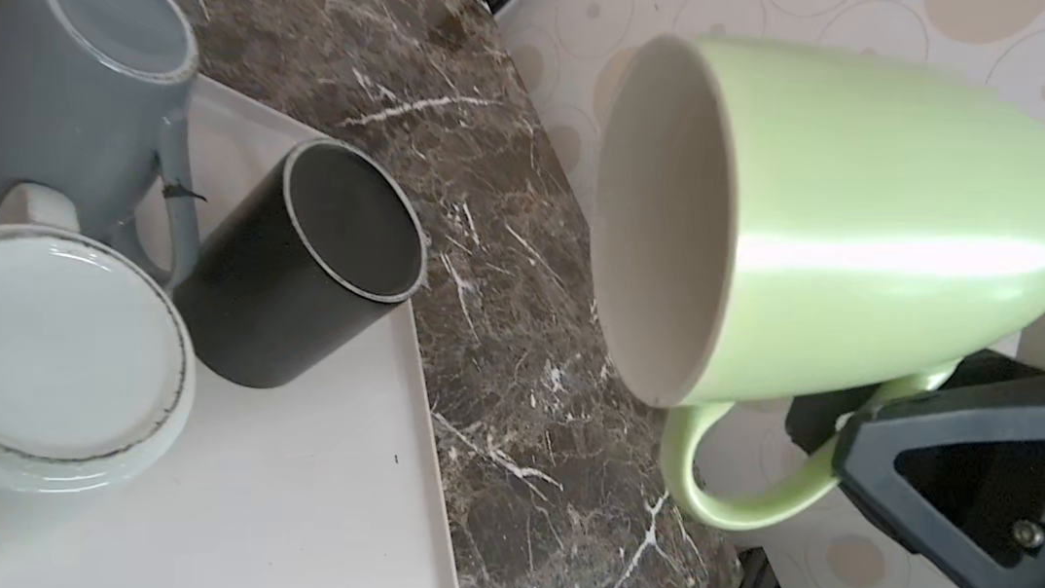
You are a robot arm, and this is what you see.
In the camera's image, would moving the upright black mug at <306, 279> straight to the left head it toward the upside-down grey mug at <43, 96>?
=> yes
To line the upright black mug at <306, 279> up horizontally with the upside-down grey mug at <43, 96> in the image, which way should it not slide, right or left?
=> right
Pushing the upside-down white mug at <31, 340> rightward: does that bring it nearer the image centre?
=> yes
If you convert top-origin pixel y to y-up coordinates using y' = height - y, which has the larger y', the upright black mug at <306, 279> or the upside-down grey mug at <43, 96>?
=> the upside-down grey mug
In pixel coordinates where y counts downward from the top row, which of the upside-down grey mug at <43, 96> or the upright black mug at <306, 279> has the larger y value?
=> the upright black mug
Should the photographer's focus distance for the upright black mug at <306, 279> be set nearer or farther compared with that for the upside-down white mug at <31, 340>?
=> farther
